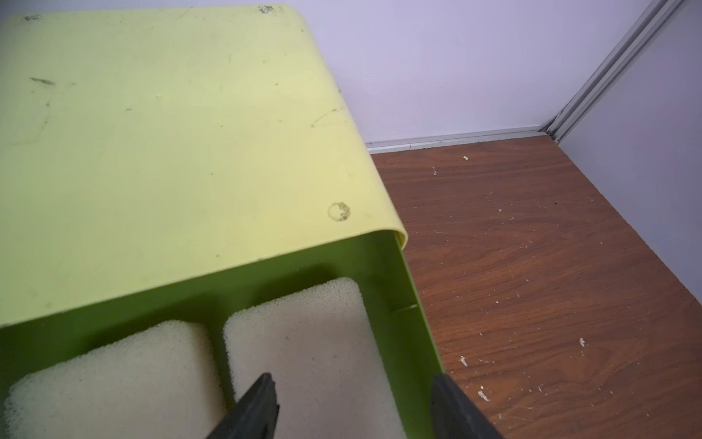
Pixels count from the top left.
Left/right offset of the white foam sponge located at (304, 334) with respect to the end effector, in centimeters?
2.3 centimeters to the left, roughly.
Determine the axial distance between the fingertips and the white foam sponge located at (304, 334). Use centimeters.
The white foam sponge located at (304, 334): 2.4 centimeters.
